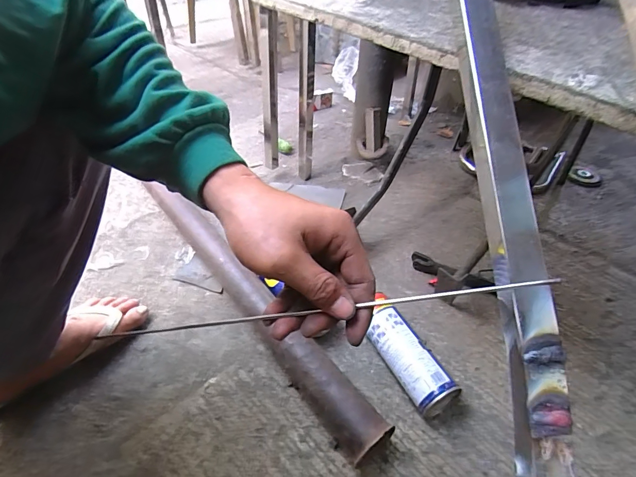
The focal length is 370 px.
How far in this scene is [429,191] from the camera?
914 mm

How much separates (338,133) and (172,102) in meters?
0.867

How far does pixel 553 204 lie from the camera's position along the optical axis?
875 millimetres

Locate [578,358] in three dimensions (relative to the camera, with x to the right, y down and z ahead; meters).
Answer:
(0.420, 0.193, 0.600)

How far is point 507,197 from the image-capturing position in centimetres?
25.5

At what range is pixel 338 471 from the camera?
0.486 m

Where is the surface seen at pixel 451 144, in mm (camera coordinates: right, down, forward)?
(381, -269, 1064)

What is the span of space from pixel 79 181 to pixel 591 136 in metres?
1.273

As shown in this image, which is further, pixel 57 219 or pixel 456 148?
pixel 456 148

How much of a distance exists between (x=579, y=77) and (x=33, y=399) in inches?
30.77

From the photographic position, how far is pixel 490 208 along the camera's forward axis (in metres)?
0.267

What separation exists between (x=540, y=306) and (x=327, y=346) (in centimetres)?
42.1

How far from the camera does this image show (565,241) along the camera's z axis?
800 millimetres

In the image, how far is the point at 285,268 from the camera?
9.32 inches

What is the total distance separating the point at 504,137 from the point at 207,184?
213 mm

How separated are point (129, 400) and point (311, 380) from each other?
27.8cm

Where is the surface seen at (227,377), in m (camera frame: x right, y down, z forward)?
(-0.140, 0.215, 0.576)

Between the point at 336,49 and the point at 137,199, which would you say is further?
the point at 336,49

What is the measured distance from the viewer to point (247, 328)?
639 mm

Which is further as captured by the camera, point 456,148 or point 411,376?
point 456,148

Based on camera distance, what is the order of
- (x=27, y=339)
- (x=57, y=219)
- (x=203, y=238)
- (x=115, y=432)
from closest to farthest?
1. (x=57, y=219)
2. (x=27, y=339)
3. (x=115, y=432)
4. (x=203, y=238)

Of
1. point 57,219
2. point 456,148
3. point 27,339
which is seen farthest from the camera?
point 456,148

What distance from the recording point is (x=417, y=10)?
0.399 m
